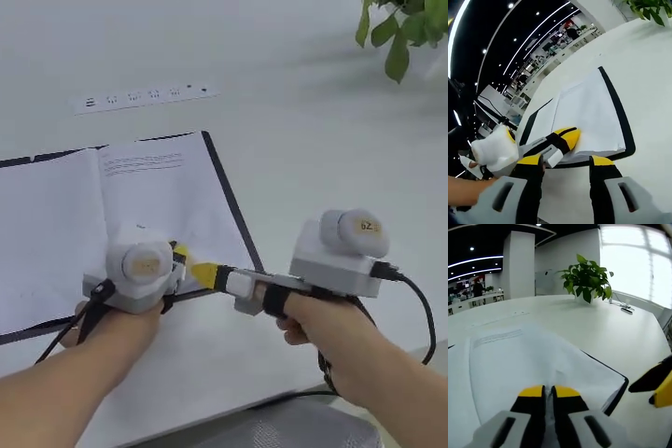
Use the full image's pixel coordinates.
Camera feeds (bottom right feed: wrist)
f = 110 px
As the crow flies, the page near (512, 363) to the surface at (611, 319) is forty-four centimetres.
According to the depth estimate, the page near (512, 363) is fifteen centimetres from the camera.
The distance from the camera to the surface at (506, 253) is one hundred ninety centimetres.
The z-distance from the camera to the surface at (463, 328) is twenty-eight centimetres.
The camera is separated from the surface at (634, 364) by seventeen centimetres.
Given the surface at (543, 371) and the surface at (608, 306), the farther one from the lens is the surface at (608, 306).
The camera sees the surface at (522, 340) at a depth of twenty-one centimetres.
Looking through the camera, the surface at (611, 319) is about forty-three centimetres away.
